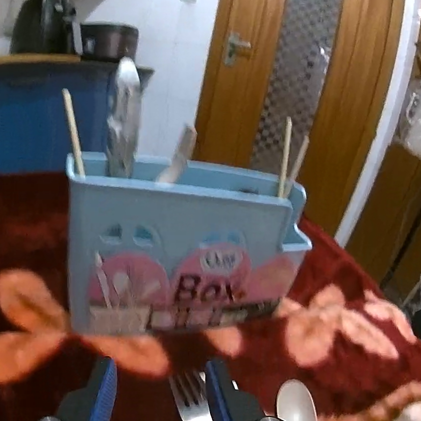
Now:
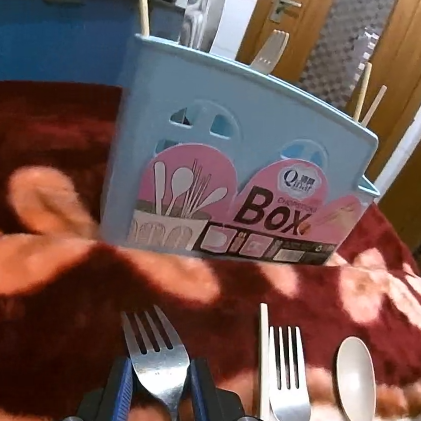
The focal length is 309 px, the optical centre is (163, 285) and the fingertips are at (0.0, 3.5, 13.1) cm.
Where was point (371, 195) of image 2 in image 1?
[300, 250]
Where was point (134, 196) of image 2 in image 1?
[87, 297]
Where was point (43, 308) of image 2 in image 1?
[30, 392]
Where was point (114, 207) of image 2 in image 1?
[76, 306]
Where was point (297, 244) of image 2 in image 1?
[238, 308]
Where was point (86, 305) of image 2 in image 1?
[62, 385]
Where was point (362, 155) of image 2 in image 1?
[279, 221]
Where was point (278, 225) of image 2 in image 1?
[213, 298]
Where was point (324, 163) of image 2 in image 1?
[242, 240]
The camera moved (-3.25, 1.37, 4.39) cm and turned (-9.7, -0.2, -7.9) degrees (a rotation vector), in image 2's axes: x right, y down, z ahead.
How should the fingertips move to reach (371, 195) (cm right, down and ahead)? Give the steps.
In image 1: (300, 250)
Lens distortion: too large to triangulate
Depth ≈ 17.9 cm
Right of the camera ≈ 15.0 cm
Down from the camera ≈ -6.5 cm
From the fingertips = (right, down, depth) - fingertips = (15.0, -6.5, 17.9) - (0.0, 3.5, 13.1) = (15.0, -10.0, 4.8) cm
Between the fingers? no
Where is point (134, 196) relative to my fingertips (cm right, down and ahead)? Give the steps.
In image 1: (87, 297)
Lens distortion: small
With the camera's turn undone = (87, 297) rotated by (9.7, 0.2, 7.9) degrees = (90, 234)
Shift in x = 90 - 134 = -44 px
Pixels from centre = 90 - 163 = -73 px
Depth = (focal length * move right - pixels from centre * move ahead) / shift = (309 * (-3.25) - (-73) * 4.39) / (-44) = (-1004.25 - (-320.47)) / (-44) = -683.78 / (-44) = 15.5 cm
Right of the camera = (x - centre x) * depth / focal length = (134 - 163) * 15.5 / 309 = -1.5 cm
Down from the camera = (y - centre y) * depth / focal length = (196 - 285) * 15.5 / 309 = -4.5 cm
From the fingertips = (right, down, depth) - fingertips = (-1.5, -4.5, 15.5) - (0.0, 3.5, 13.1) = (-1.5, -8.0, 2.4) cm
Between the fingers? no
